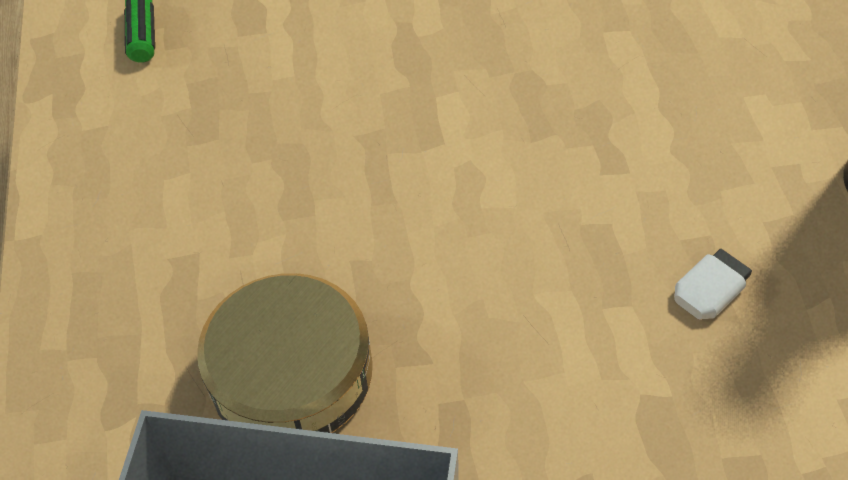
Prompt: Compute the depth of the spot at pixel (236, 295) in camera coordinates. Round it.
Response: About 56 centimeters

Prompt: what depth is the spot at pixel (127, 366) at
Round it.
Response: About 58 centimeters

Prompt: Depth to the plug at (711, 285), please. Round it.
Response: About 59 centimeters

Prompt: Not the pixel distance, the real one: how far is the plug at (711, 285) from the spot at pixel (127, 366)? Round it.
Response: About 31 centimeters

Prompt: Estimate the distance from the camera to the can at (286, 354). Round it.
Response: About 54 centimeters

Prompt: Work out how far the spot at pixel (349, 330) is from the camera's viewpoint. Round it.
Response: About 55 centimeters

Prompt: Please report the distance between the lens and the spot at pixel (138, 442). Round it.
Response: About 49 centimeters

